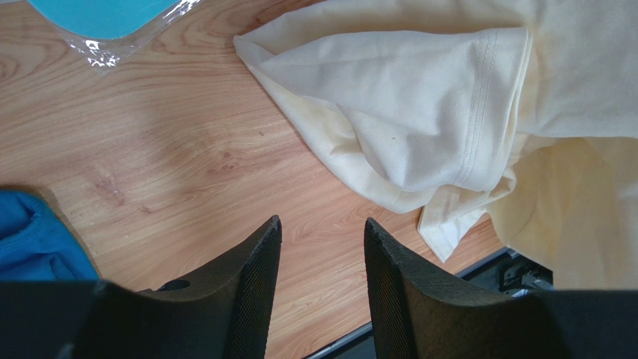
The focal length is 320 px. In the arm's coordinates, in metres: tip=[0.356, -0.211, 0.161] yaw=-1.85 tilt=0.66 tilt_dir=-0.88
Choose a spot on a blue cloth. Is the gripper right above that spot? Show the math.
Blue cloth: pixel (43, 256)
Going straight down, the gripper lands at: (252, 148)
Offset right in the picture: about -0.158 m
Offset up in the picture: about -0.062 m
Picture right, in the arm's axes = (cos(yaw), sin(yaw)) = (cos(-1.85), sin(-1.85)) = (-0.276, -0.961)
Picture up, in the arm's axes = (-sin(yaw), cos(yaw)) = (0.961, -0.276)
Move = offset right * picture right + offset up * picture up = -0.158 * (-0.276, -0.961) + (-0.062) * (0.961, -0.276) = (-0.016, 0.169) m
Target = tip + move = (0.356, -0.211) + (-0.016, 0.169) = (0.340, -0.042) m
Distance to move = sqrt((-0.016)^2 + 0.169^2) = 0.170 m
Lined up (within 0.02 m)? 0.170 >= 0.02, so no
